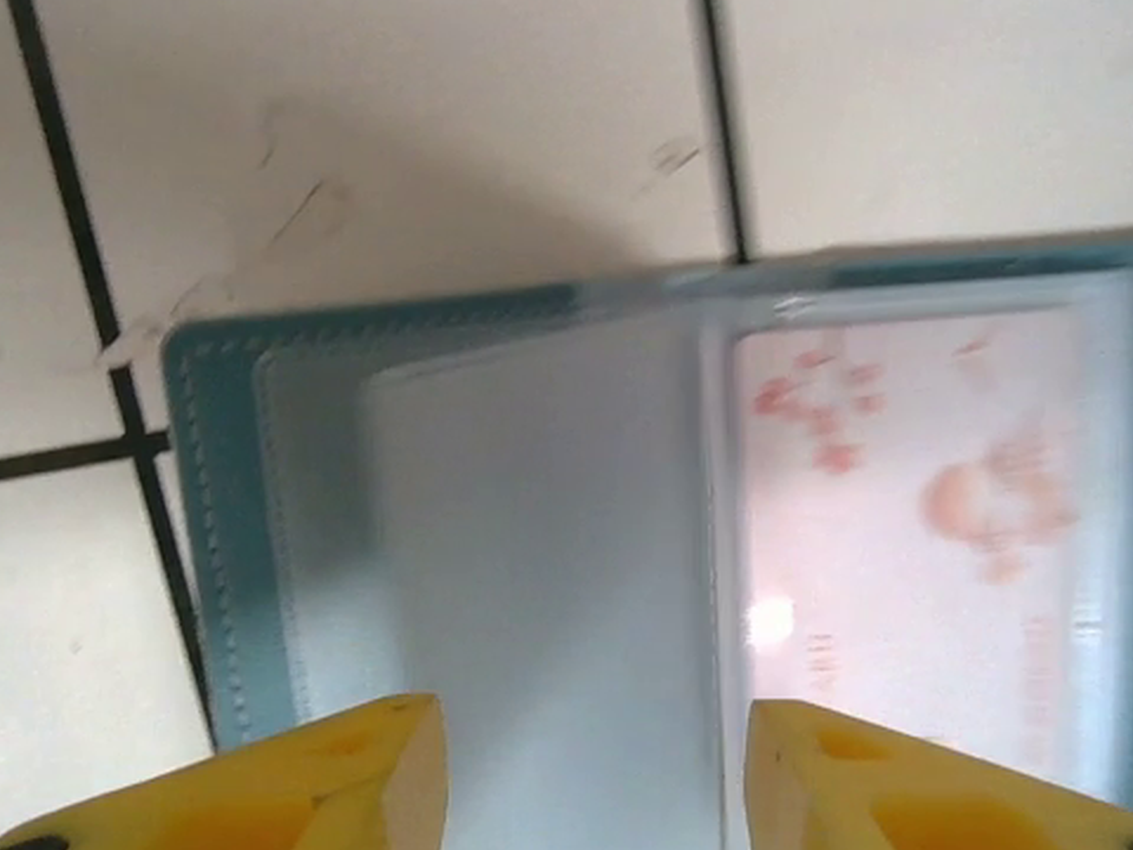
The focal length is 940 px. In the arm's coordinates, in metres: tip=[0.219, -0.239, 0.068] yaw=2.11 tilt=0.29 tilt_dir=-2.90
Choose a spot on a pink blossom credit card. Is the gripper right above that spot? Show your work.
Pink blossom credit card: pixel (907, 449)
Spot straight below the gripper: (566, 579)
Error right in the picture ≈ 0.055 m
Error up in the picture ≈ 0.016 m
Picture right, in the arm's axes = (cos(yaw), sin(yaw)) = (cos(2.11), sin(2.11)) = (-0.513, 0.858)
Picture up, in the arm's axes = (-sin(yaw), cos(yaw)) = (-0.858, -0.513)
Move = error right × picture right + error up × picture up = 0.055 × (-0.513, 0.858) + 0.016 × (-0.858, -0.513) = (-0.042, 0.039) m
New position = tip + move = (0.219, -0.239) + (-0.042, 0.039) = (0.177, -0.200) m
Length of the move = √((-0.042)² + 0.039²) = 0.057 m
Lined up (within 0.02 m)? 0.057 ≥ 0.02, so no
